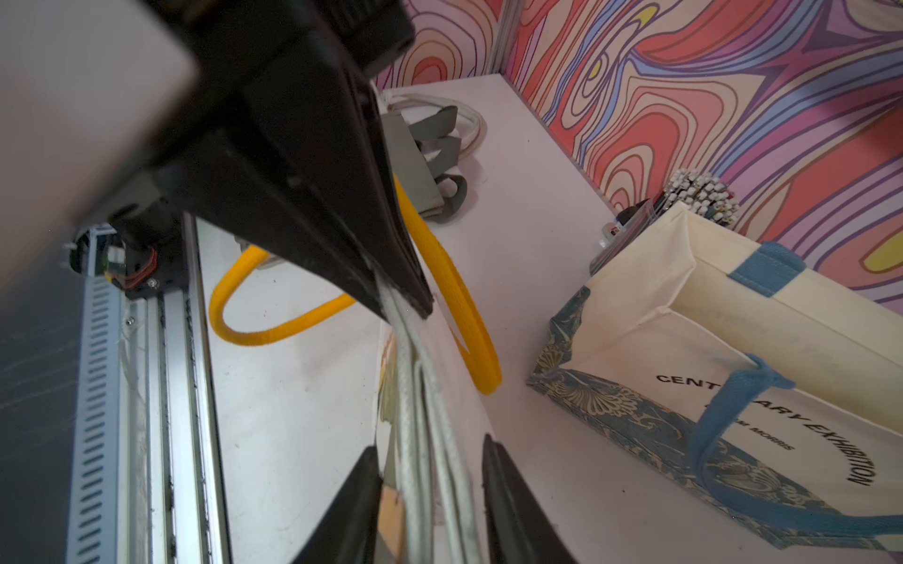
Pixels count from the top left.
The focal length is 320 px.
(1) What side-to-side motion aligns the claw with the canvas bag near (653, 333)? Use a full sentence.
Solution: Relative to the jaws, the side-to-side position of the canvas bag near (653, 333) is 0.171 m to the right.
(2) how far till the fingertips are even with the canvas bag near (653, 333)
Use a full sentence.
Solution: The forward distance from the fingertips along the approach axis to the canvas bag near (653, 333) is 0.146 m.
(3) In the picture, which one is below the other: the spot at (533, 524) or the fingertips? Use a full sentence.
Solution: The spot at (533, 524) appears below the fingertips in the picture.
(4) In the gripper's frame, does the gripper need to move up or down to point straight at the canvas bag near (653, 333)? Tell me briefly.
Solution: Move the gripper down.
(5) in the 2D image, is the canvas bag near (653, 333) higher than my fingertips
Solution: Yes.
